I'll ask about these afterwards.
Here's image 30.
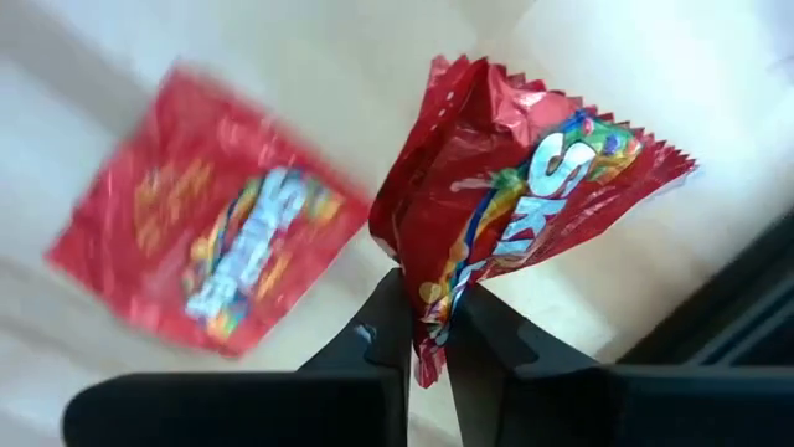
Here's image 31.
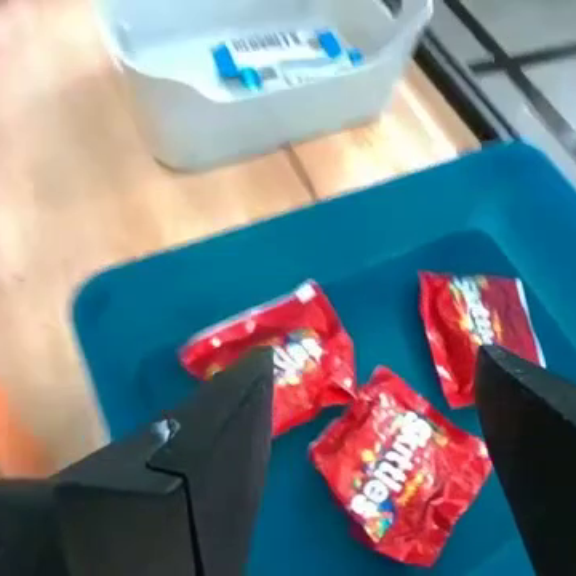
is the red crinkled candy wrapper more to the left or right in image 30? Left
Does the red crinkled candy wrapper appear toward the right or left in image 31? Right
